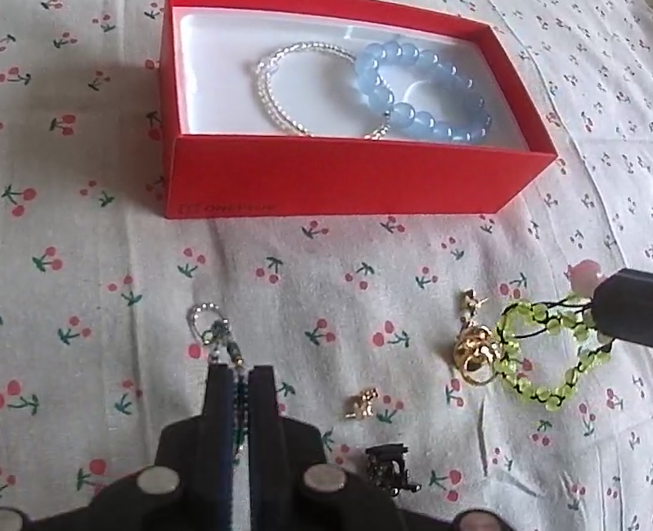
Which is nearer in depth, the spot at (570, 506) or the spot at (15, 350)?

The spot at (15, 350)

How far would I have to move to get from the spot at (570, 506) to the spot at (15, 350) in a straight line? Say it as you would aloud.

Twenty-five centimetres

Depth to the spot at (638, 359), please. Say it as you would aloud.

Twenty-seven centimetres

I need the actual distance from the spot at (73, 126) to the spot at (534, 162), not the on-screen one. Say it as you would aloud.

Twenty-one centimetres

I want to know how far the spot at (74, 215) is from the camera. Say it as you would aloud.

Eighteen centimetres

